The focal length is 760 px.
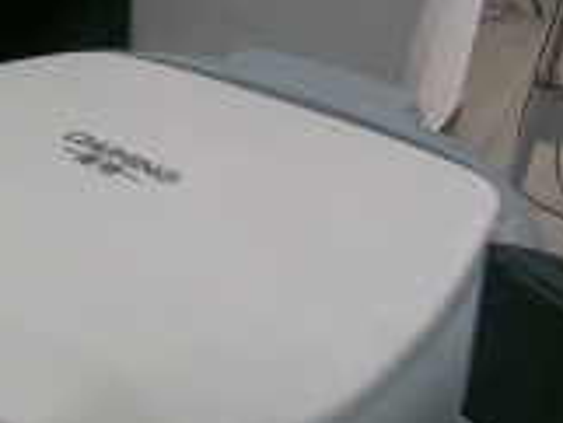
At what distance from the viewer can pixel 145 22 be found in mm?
1927

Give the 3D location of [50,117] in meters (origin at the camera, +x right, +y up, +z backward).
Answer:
(-0.067, 0.028, -0.214)

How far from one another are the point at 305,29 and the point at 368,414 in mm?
1749

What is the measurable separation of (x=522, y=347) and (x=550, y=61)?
1764 millimetres

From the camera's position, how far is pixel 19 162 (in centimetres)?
19.1

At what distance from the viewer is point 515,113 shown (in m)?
2.684

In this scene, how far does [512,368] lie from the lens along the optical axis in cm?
9.8

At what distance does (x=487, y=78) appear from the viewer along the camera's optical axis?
9.694 ft

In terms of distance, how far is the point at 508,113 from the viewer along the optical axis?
2679mm

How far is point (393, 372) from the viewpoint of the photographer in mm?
136

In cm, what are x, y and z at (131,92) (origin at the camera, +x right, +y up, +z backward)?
(-4.6, 3.6, -23.0)

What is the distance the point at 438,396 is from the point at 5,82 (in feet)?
0.559

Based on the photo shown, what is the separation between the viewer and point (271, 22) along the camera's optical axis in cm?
183.4

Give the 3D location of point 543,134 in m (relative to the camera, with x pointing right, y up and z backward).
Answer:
(0.575, 0.170, -1.836)

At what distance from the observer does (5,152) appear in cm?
19.6

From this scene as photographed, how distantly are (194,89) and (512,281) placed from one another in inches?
6.01
